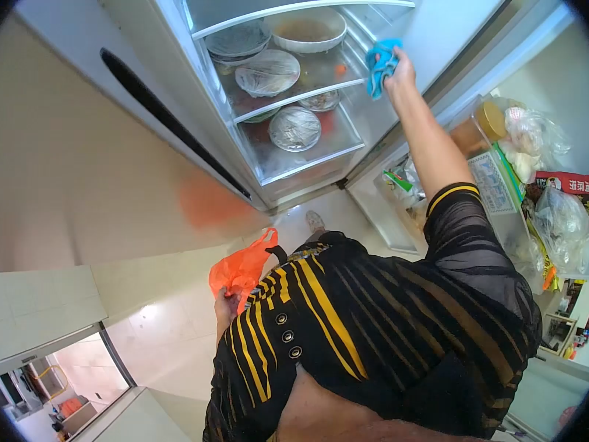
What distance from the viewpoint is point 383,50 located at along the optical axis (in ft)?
1.121

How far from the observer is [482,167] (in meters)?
0.277

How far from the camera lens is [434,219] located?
0.288m

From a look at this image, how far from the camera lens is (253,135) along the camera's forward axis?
89.2cm

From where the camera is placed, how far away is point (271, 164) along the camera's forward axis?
2.874ft

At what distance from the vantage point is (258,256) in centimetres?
83.6

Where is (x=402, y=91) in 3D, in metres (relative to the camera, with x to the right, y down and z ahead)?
(0.197, -0.232, 0.323)

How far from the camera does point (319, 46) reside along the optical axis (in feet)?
1.518

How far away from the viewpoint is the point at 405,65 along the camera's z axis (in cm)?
31.1

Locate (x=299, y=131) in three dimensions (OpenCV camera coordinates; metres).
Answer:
(0.020, -0.328, 0.782)

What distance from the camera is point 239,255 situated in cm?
83.7
